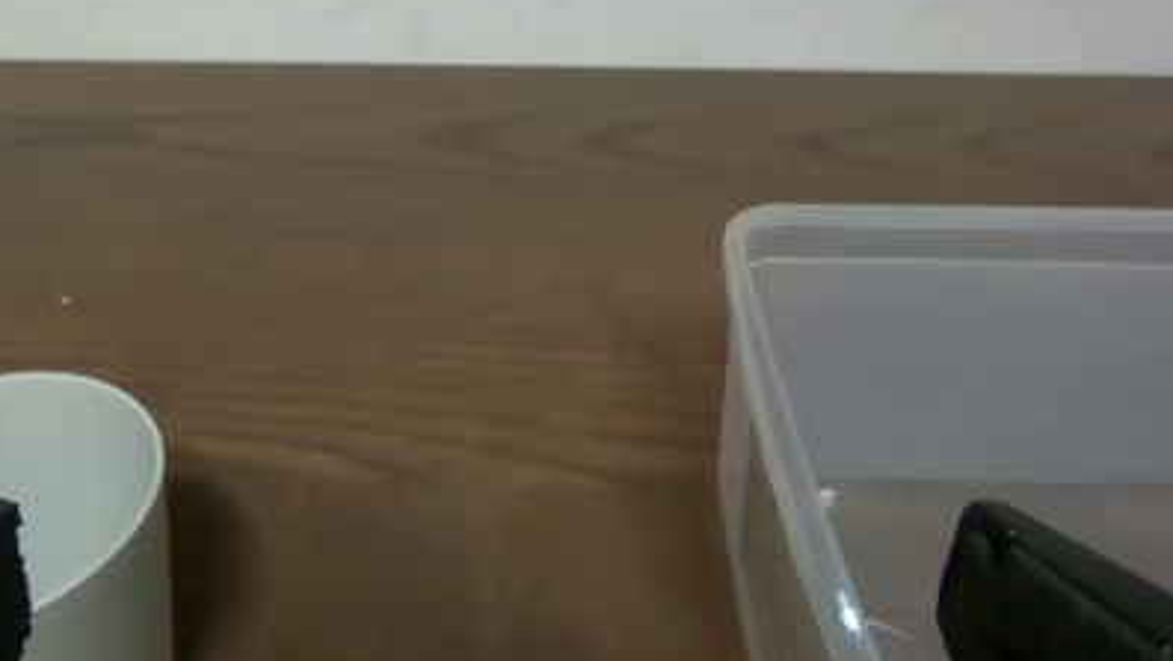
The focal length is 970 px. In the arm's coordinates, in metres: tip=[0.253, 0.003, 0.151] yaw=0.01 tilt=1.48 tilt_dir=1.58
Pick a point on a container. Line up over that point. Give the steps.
Container: pixel (1127, 371)
Spot straight below the gripper: below the picture
Offset right in the picture: about 0.208 m
Offset up in the picture: about 0.169 m
Picture right, in the arm's axes = (cos(yaw), sin(yaw)) = (cos(0.01), sin(0.01)) = (1.000, 0.010)
Picture up, in the arm's axes = (-sin(yaw), cos(yaw)) = (-0.010, 1.000)
Move = offset right * picture right + offset up * picture up = 0.208 * (1.000, 0.010) + 0.169 * (-0.010, 1.000) = (0.206, 0.171) m
Goal = tip + move = (0.253, 0.003) + (0.206, 0.171) = (0.459, 0.174) m
Length of the move = sqrt(0.206^2 + 0.171^2) = 0.268 m
Lined up before the move (within 0.02 m)? 0.268 >= 0.02, so no
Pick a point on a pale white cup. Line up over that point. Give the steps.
Pale white cup: pixel (34, 437)
Spot straight below the gripper: below the picture
Offset right in the picture: about -0.112 m
Offset up in the picture: about 0.118 m
Picture right, in the arm's axes = (cos(yaw), sin(yaw)) = (cos(0.01), sin(0.01)) = (1.000, 0.010)
Picture up, in the arm's axes = (-sin(yaw), cos(yaw)) = (-0.010, 1.000)
Move = offset right * picture right + offset up * picture up = -0.112 * (1.000, 0.010) + 0.118 * (-0.010, 1.000) = (-0.113, 0.117) m
Goal = tip + move = (0.253, 0.003) + (-0.113, 0.117) = (0.140, 0.120) m
Length of the move = sqrt((-0.113)^2 + 0.117^2) = 0.163 m
Lined up before the move (within 0.02 m)? 0.163 >= 0.02, so no
